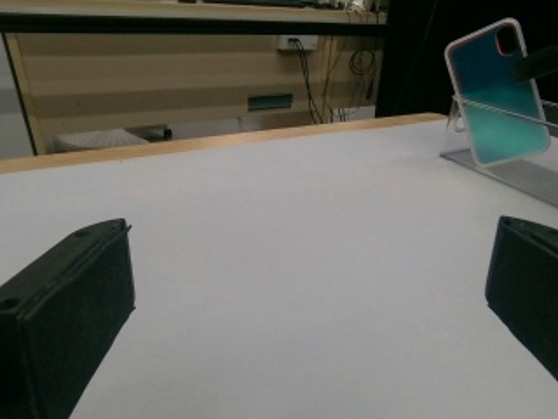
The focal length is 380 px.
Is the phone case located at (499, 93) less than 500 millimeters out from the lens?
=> yes
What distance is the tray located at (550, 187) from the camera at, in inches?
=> I'd estimate 15.8 inches.
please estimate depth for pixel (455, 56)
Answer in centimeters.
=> Estimated at 42.7 centimeters.
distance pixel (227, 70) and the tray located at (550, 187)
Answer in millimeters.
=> Best guess: 1269 millimeters.
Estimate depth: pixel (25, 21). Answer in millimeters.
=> Pixel (25, 21) sits about 848 millimeters away.
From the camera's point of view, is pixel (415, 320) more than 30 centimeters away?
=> no
